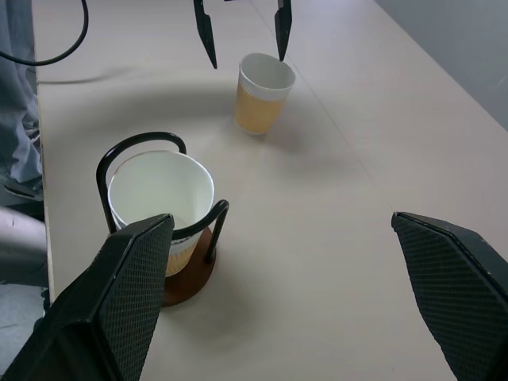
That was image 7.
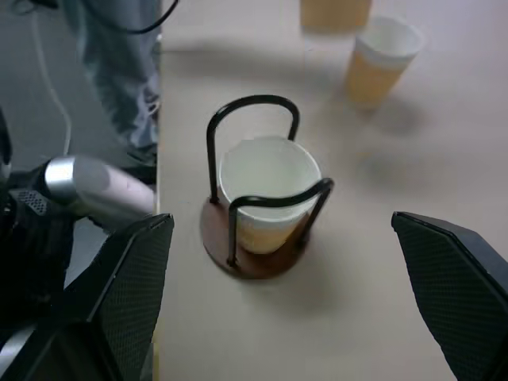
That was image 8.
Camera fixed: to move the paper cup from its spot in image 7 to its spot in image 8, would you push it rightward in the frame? yes
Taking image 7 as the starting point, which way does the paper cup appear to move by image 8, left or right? right
